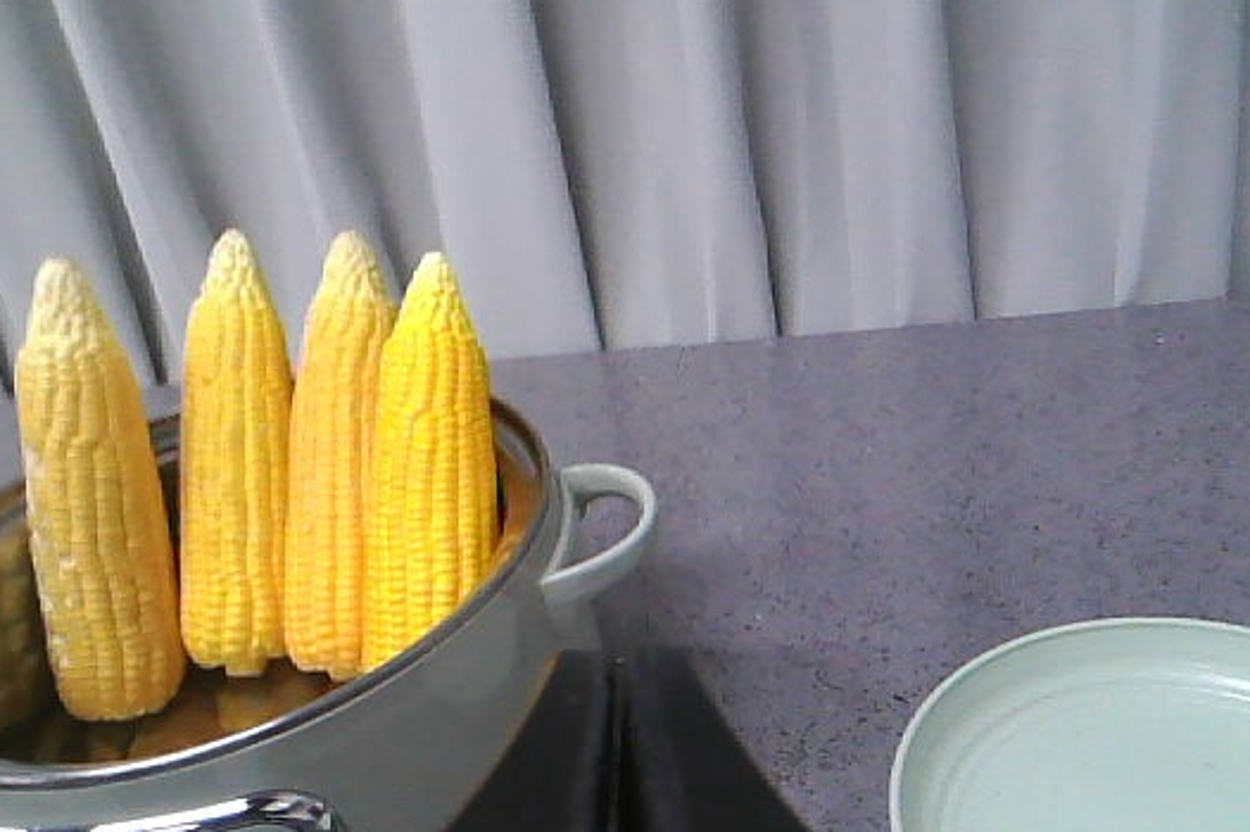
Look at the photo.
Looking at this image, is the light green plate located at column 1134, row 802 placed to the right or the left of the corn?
right
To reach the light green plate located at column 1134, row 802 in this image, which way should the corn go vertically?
down
